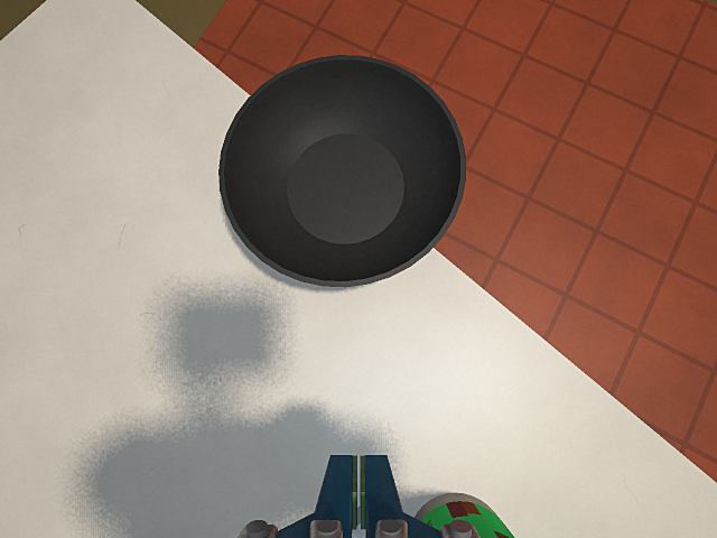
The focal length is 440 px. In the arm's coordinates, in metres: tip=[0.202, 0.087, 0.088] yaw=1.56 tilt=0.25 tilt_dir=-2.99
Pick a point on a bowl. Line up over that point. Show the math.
Bowl: pixel (342, 170)
Where the gripper would land: (366, 420)
Offset right in the image ≈ -0.015 m
Offset up in the image ≈ 0.147 m
Image right, in the arm's axes = (cos(yaw), sin(yaw)) = (cos(1.56), sin(1.56)) = (0.011, 1.000)
Image up, in the arm's axes = (-sin(yaw), cos(yaw)) = (-1.000, 0.011)
Move = offset right × image right + offset up × image up = -0.015 × (0.011, 1.000) + 0.147 × (-1.000, 0.011) = (-0.147, -0.013) m
New position = tip + move = (0.202, 0.087) + (-0.147, -0.013) = (0.055, 0.074) m
Length of the move = √((-0.147)² + (-0.013)²) = 0.148 m
Already lined up (within 0.02 m)? 0.148 ≥ 0.02, so no
